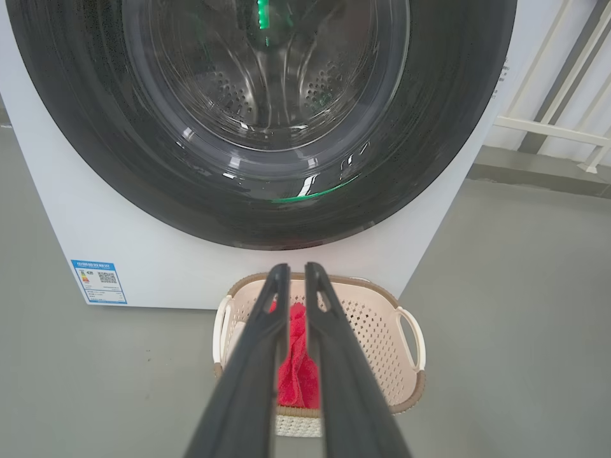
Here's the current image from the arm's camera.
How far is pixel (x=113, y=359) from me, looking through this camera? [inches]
19.1 inches

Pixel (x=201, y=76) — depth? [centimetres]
39.5 centimetres

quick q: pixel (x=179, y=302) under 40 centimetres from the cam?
no

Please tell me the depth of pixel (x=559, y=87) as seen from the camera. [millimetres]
1297 millimetres

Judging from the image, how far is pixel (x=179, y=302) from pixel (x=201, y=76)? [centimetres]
39.2 centimetres

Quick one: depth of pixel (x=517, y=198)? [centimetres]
139.5 centimetres

